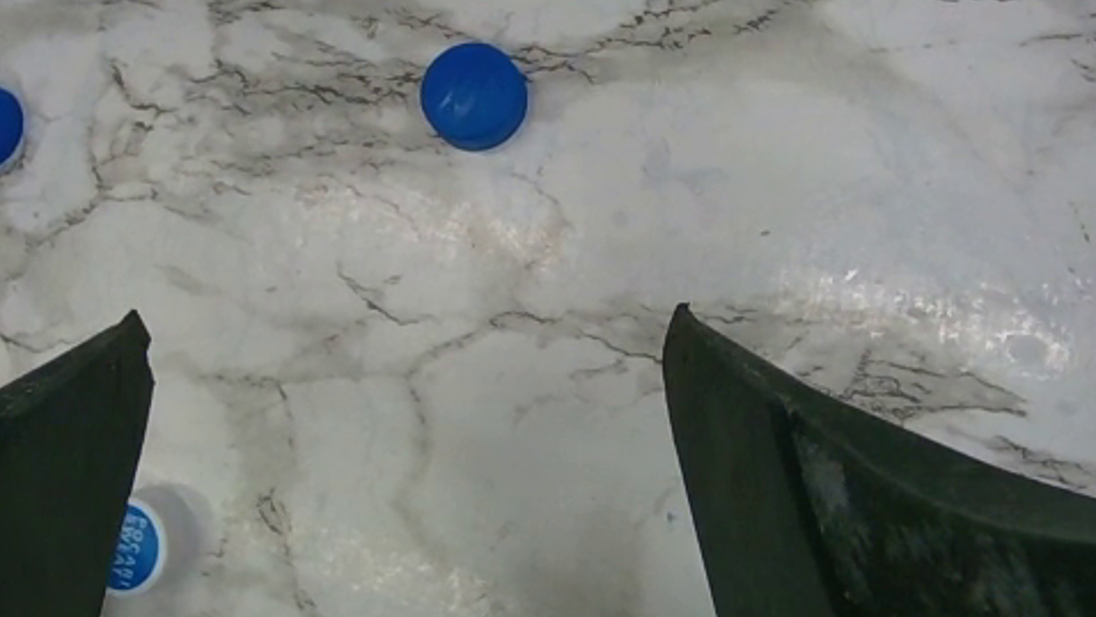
Query: The blue cap seen at 473,90 width?
1. 2.9 centimeters
2. 12.7 centimeters
3. 1.4 centimeters
4. 6.0 centimeters
Result: 1. 2.9 centimeters
